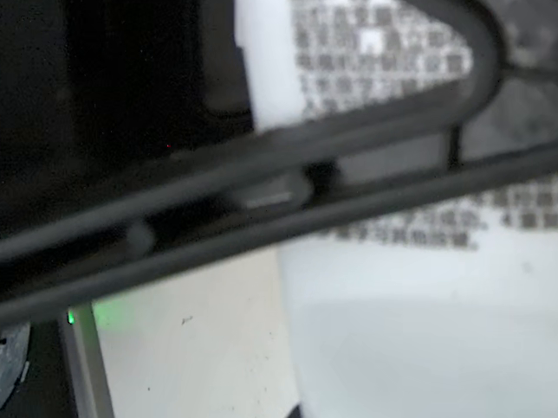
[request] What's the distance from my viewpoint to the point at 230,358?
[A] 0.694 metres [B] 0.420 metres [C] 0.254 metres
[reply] [C] 0.254 metres
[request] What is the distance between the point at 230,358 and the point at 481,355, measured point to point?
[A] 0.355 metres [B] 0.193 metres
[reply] [B] 0.193 metres
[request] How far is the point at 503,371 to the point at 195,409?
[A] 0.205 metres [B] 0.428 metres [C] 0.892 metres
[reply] [A] 0.205 metres
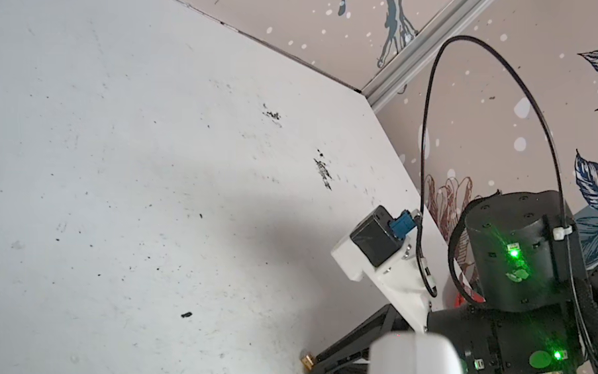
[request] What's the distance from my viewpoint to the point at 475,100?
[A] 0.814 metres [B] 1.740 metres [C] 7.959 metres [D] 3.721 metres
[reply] [A] 0.814 metres
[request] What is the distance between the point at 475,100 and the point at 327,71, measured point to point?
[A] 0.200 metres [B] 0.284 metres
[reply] [B] 0.284 metres
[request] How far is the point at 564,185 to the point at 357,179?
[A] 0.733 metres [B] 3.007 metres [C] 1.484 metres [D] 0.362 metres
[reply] [D] 0.362 metres
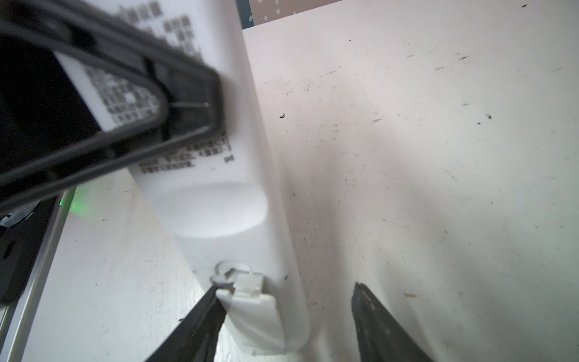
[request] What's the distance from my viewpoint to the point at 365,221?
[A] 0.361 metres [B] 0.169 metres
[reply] [B] 0.169 metres
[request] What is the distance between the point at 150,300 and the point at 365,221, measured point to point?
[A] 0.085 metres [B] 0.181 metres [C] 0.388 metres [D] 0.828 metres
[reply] [B] 0.181 metres
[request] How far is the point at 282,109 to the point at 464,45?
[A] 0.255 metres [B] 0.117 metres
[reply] [A] 0.255 metres
